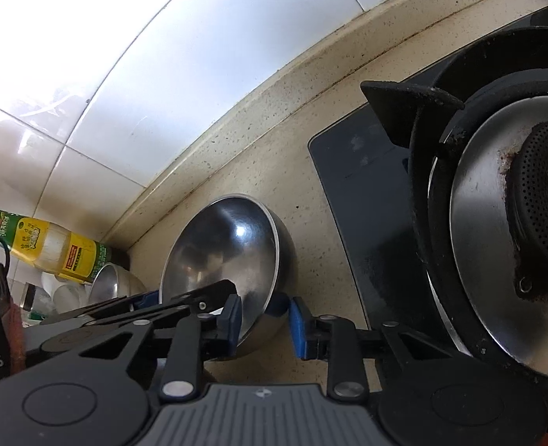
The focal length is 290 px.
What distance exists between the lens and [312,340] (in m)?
0.093

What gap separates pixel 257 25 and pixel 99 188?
275mm

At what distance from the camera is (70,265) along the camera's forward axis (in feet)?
1.054

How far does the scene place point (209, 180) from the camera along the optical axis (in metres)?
0.335

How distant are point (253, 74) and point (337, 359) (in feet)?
0.875

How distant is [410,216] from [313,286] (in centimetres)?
8.1

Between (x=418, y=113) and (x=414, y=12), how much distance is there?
0.185 metres

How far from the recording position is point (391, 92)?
0.126 meters

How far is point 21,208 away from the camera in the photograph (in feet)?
1.035

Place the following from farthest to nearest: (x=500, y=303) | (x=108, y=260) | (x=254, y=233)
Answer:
(x=108, y=260)
(x=254, y=233)
(x=500, y=303)

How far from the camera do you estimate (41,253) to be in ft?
0.949

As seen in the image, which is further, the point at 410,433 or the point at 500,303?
the point at 500,303

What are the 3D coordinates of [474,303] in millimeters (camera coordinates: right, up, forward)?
(101, -39, 117)

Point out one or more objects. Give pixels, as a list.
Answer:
- black glass hob (362, 198)

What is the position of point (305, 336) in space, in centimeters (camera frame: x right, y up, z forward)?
(1.1, -4.0, 9.7)

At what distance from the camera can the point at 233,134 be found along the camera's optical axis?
0.298 metres

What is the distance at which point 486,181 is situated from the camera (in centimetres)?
13.2

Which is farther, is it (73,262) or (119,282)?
(73,262)
